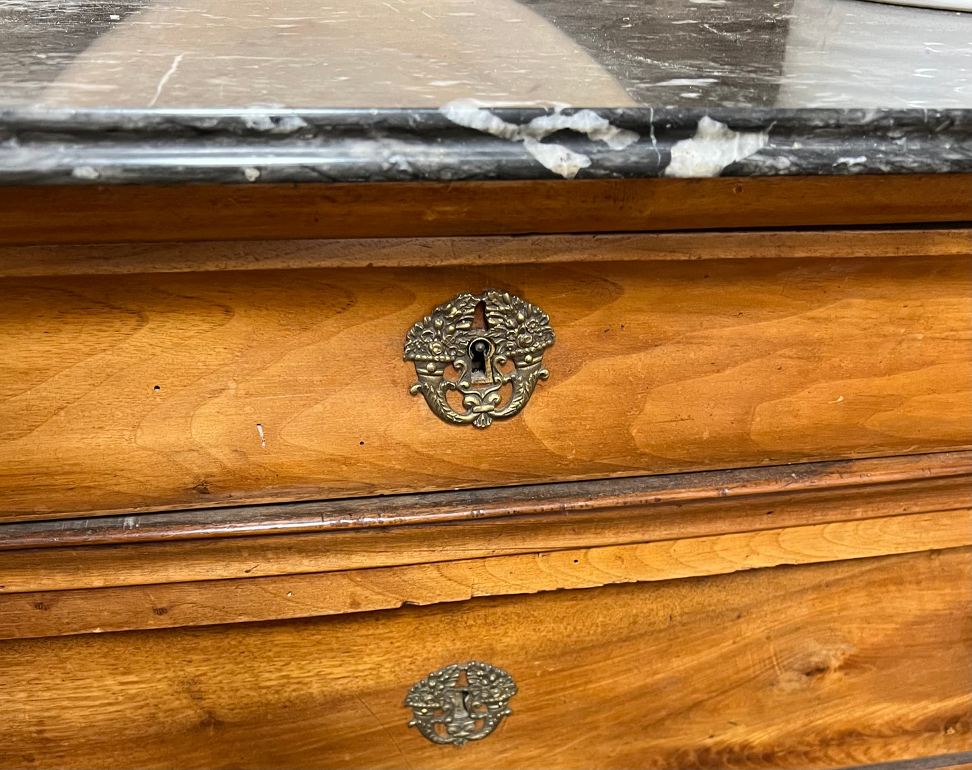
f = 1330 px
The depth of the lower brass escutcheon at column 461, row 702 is 674 millimetres.
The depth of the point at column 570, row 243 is 557 millimetres.
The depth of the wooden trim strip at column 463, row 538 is 625 millimetres.
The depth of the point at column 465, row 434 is 599 millimetres.
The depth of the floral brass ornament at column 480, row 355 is 592 millimetres.
